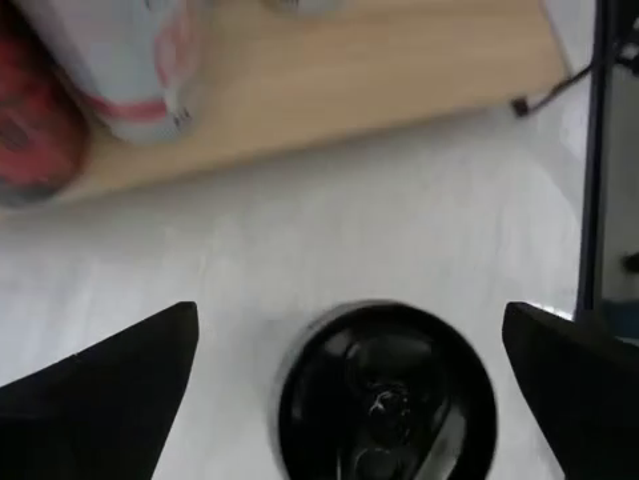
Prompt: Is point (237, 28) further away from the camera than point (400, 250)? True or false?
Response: False

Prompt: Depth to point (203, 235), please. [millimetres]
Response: Approximately 256 millimetres

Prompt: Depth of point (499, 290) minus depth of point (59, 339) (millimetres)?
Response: Approximately 56 millimetres

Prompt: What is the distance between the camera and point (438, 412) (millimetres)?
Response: Approximately 103 millimetres

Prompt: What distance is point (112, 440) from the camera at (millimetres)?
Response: Approximately 69 millimetres

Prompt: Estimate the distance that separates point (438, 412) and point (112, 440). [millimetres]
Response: Approximately 72 millimetres

